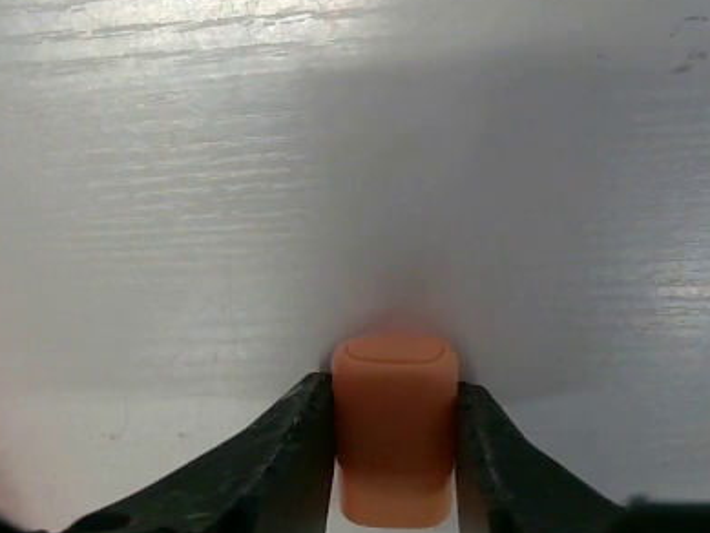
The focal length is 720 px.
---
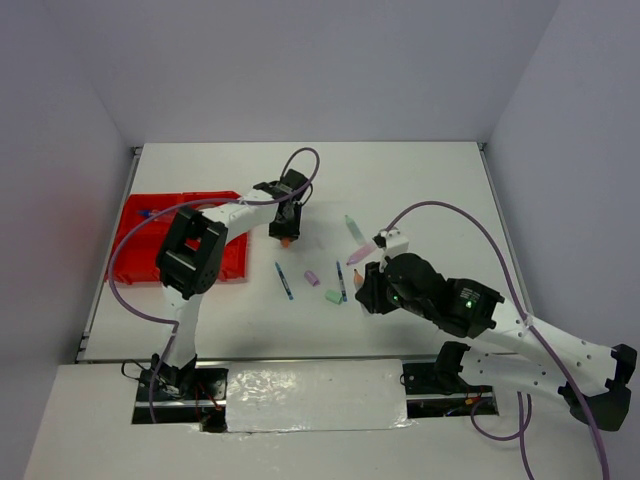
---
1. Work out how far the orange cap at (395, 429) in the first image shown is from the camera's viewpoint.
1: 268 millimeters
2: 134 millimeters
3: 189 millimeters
2: 134 millimeters
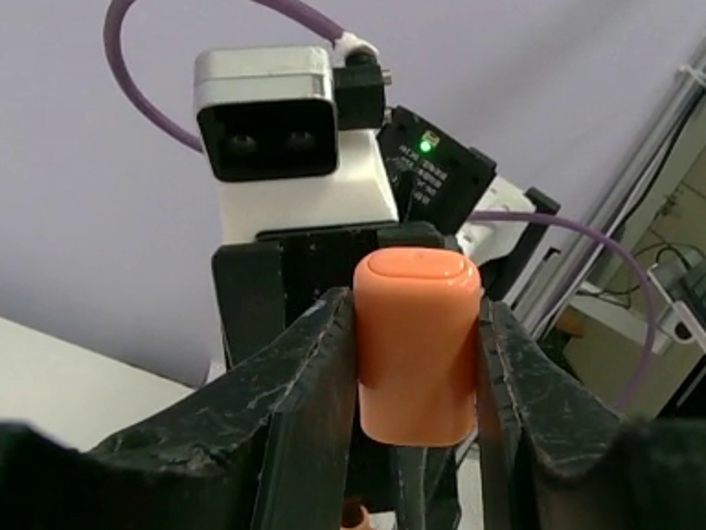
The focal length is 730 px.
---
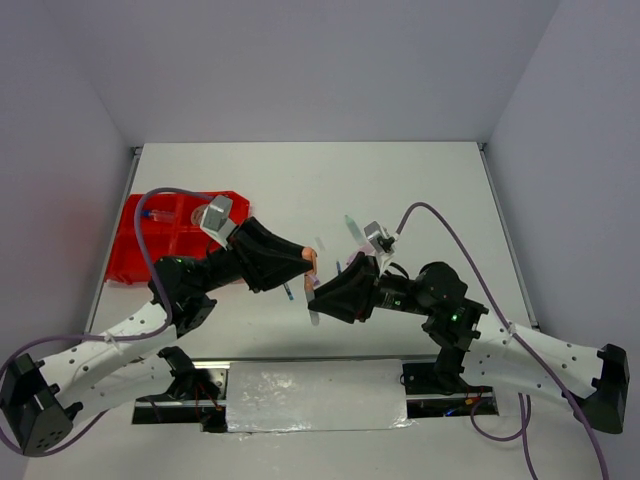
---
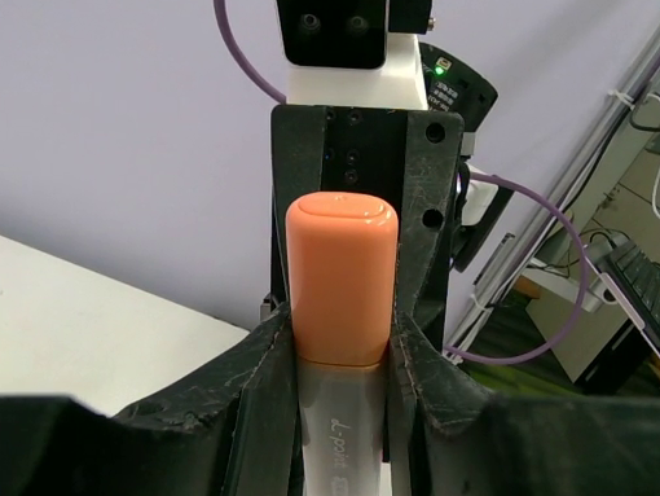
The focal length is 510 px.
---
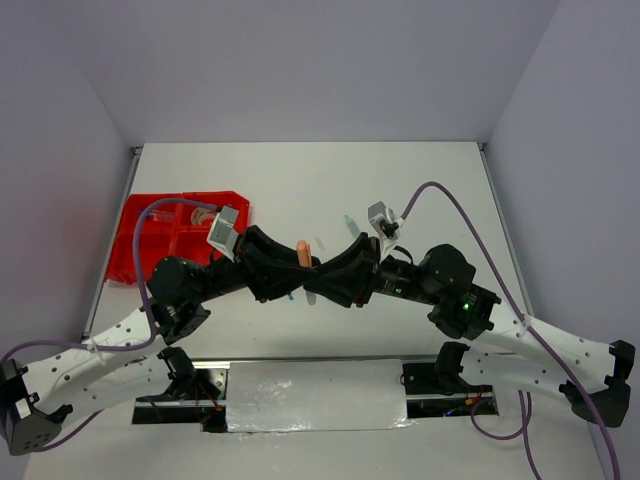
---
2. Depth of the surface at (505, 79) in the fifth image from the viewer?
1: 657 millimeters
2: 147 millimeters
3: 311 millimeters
1: 657 millimeters
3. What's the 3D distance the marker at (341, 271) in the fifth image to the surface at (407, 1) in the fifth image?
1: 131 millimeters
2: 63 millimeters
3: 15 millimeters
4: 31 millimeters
1: 131 millimeters
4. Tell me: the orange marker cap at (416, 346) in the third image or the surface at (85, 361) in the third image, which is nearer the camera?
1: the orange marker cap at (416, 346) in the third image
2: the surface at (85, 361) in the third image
1: the orange marker cap at (416, 346) in the third image
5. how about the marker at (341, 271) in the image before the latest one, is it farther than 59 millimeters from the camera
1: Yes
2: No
1: Yes
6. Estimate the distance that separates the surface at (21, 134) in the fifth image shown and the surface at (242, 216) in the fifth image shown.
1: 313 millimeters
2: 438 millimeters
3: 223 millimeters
1: 313 millimeters
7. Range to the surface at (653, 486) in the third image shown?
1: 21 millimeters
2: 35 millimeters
2: 35 millimeters
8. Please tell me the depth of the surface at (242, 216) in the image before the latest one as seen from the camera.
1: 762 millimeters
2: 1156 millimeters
1: 762 millimeters
